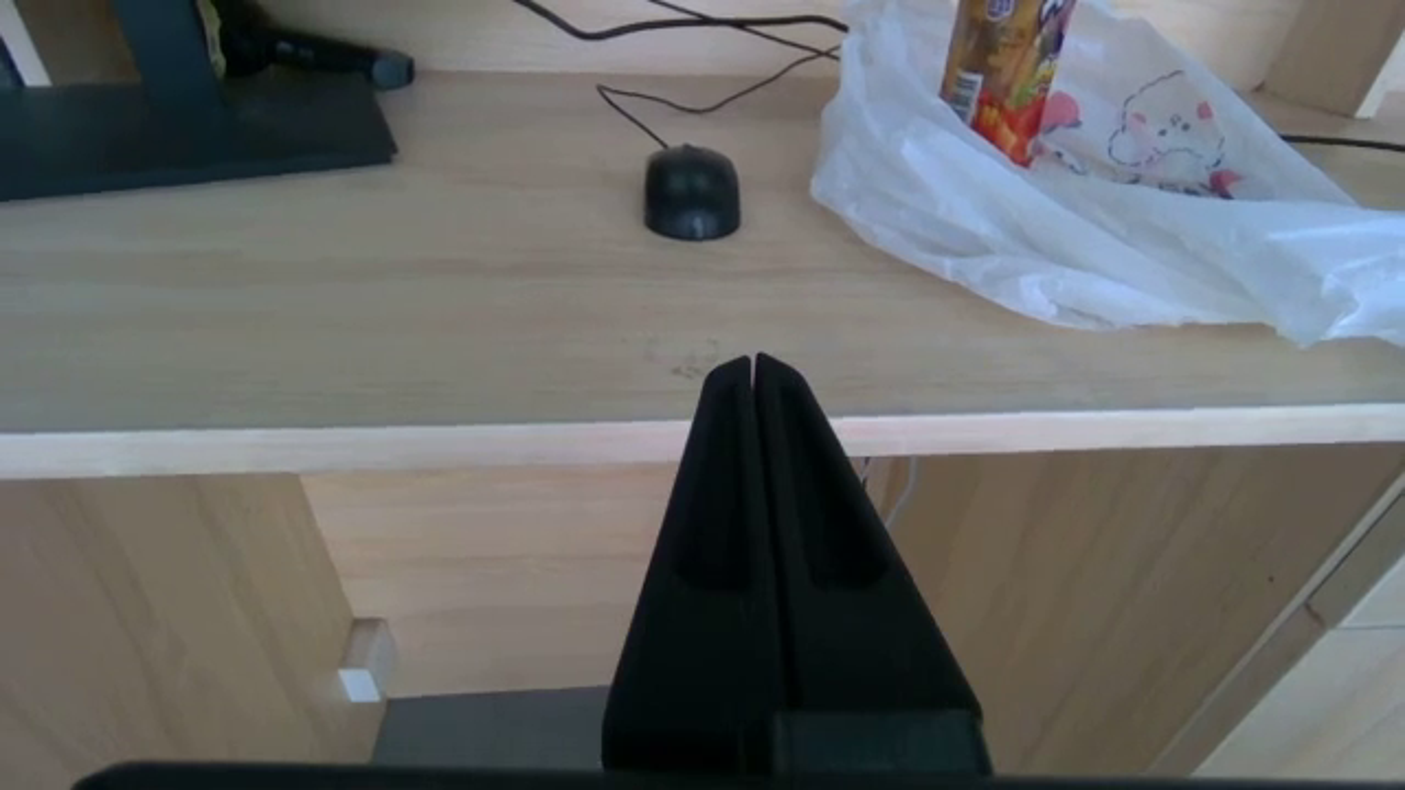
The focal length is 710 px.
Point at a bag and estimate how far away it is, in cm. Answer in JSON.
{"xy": [1169, 220], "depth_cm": 26.5}
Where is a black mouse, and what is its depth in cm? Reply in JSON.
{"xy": [690, 183], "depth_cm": 37.4}
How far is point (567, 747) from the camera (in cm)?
109.1
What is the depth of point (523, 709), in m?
1.126
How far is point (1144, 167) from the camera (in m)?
0.452
